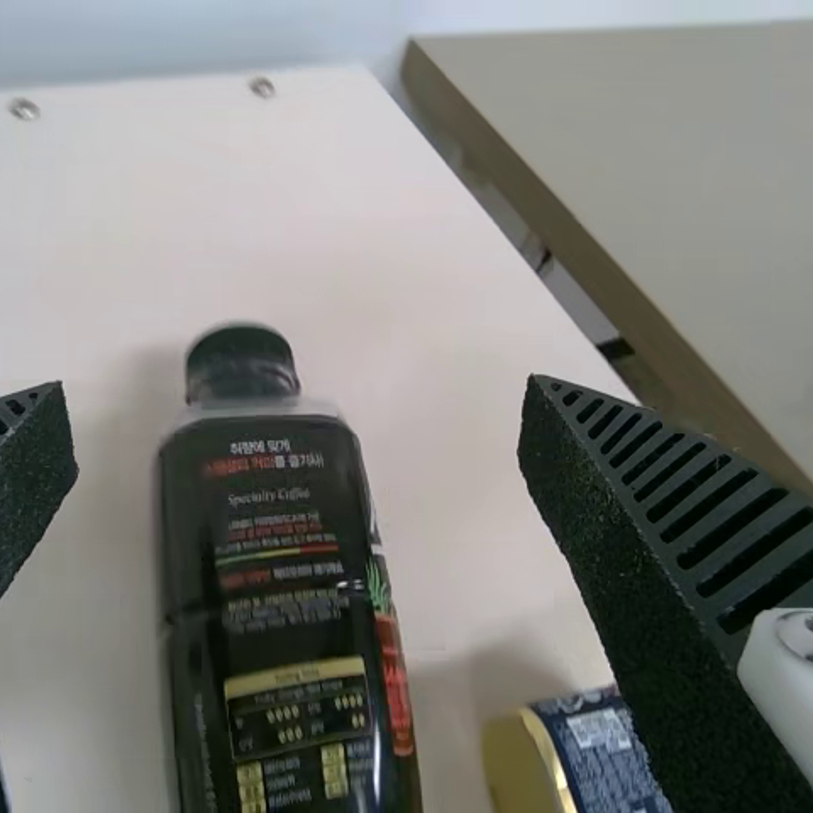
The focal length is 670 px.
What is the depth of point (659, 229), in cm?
39.2
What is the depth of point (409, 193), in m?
0.377
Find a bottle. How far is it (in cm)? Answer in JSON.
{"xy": [268, 559], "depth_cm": 17.1}
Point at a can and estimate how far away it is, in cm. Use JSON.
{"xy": [583, 754], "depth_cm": 18.4}
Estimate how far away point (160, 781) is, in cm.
19.7
